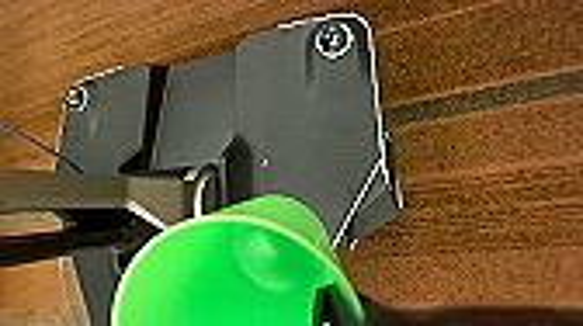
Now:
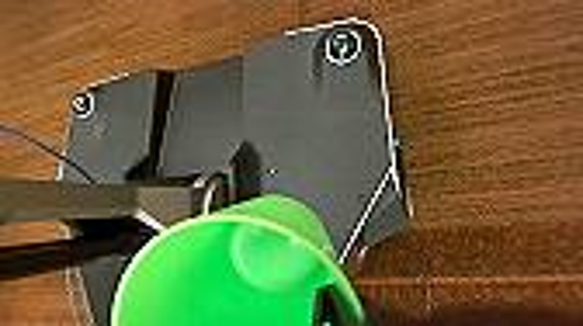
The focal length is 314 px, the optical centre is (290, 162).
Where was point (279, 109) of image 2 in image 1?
[268, 101]
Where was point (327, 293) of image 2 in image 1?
on the gripper
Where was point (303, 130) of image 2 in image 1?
[294, 122]
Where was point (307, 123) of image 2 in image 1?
[297, 115]
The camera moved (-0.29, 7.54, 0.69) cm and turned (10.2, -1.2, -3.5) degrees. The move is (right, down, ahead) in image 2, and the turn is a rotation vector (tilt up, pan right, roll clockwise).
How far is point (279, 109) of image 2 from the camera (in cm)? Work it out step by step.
Same point in image 1: (268, 101)
Lens distortion: small
Without the rotation = (268, 101) rotated by (-10.2, 1.2, 3.5) degrees = (277, 157)
Shift in y = 157 - 109 = 48 px
Pixels from centre = 157 - 162 = -5 px
Depth = (focal length * move down - pixels from centre * move ahead) / shift = (314 * 7.54 - (-5) * 0.69) / 48 = (2367.56 - (-3.45)) / 48 = 2371.01 / 48 = 49.4 cm
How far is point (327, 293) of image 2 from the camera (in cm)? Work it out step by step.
Same point in image 1: it moves with the camera, so can't triangulate
Estimated depth ≈ 11.6 cm
